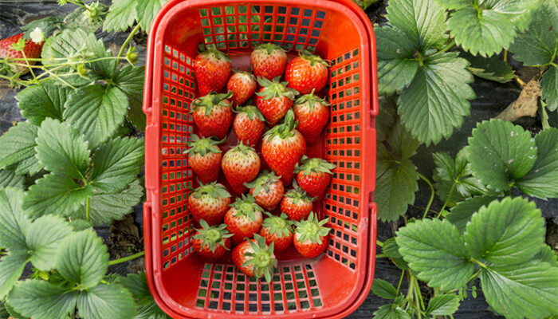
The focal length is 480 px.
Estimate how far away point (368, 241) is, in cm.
37.4
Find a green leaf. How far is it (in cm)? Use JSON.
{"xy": [437, 97], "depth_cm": 39.2}
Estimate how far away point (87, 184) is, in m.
0.37
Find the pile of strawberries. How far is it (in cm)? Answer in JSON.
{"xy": [248, 163], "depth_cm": 39.6}
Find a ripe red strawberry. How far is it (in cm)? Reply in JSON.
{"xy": [284, 148], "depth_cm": 38.8}
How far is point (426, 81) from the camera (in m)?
0.40
